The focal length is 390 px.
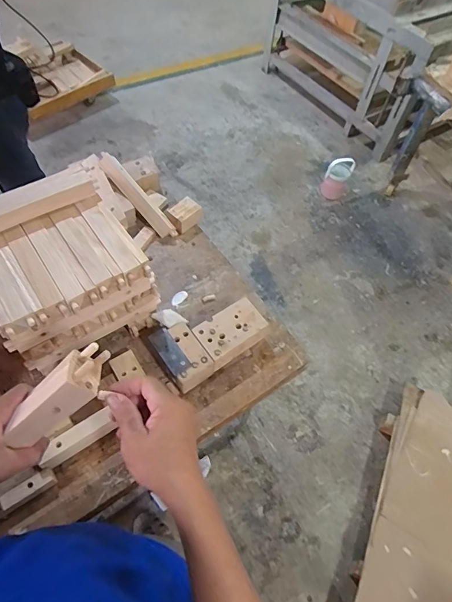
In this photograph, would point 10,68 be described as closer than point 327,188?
Yes

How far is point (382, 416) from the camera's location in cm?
157.9

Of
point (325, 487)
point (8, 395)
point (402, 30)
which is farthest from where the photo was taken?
point (402, 30)

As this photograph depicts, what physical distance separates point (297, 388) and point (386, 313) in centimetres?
58.9

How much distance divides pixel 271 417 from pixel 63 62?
235.0 cm

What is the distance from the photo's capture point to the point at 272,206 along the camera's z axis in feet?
6.942

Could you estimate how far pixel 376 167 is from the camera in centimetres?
235.5

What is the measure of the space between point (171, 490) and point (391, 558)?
117.9 centimetres

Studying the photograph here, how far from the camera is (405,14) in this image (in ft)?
6.489

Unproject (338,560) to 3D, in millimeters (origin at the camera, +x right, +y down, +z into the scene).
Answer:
(368, 849, 1346)

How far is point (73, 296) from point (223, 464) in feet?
3.439

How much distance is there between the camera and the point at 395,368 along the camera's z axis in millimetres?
1692

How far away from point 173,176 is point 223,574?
6.958 feet

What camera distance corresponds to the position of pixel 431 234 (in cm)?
211.9

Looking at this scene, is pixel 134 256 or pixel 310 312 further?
pixel 310 312

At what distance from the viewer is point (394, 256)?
2.032m

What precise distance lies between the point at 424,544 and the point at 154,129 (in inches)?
95.57

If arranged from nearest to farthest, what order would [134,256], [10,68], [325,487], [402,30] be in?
[134,256] → [10,68] → [325,487] → [402,30]

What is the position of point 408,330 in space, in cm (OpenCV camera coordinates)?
(82.2, 13.2, 179.8)

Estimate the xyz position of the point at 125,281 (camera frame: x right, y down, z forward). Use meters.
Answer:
(-0.176, -0.035, 0.681)

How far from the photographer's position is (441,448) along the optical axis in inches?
55.70

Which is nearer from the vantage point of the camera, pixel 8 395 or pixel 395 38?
pixel 8 395

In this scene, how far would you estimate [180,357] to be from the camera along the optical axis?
2.401 feet
